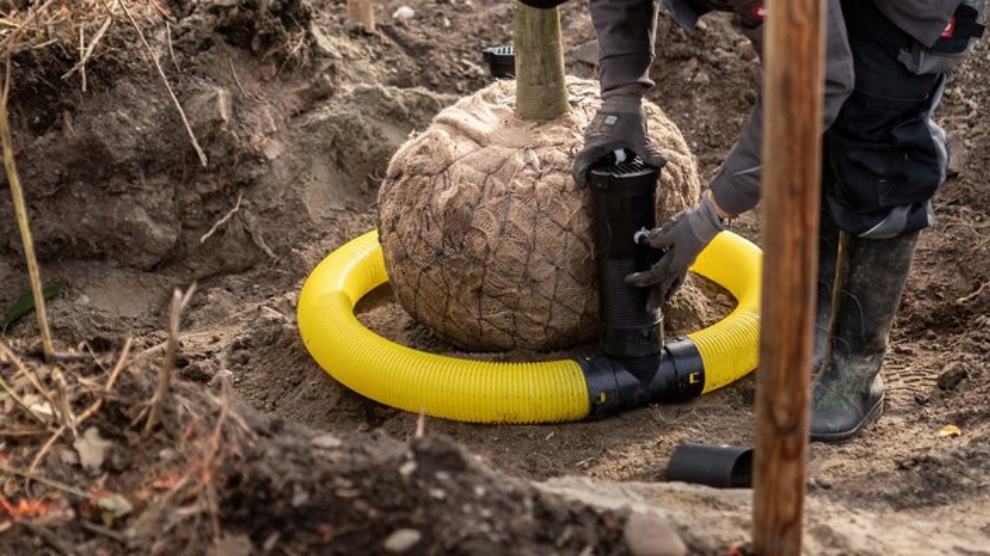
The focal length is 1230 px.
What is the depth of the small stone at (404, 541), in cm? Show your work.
Opposite edges: (387, 551), (416, 529)
Physical size ≈ 5.2 cm
Size in the image = √((416 - 387)² + (551 - 529)²) = 36 px
Distance from the camera = focal length × physical size / size in the image = 1230 × 5.2 / 36 = 177.7 cm
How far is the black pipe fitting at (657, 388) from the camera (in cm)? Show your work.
Opposite edges: (587, 389), (704, 365)
Physical size ≈ 27.6 cm
Size in the image = √((704 - 587)² + (389 - 365)²) = 119 px
Distance from the camera = focal length × physical size / size in the image = 1230 × 27.6 / 119 = 285.3 cm
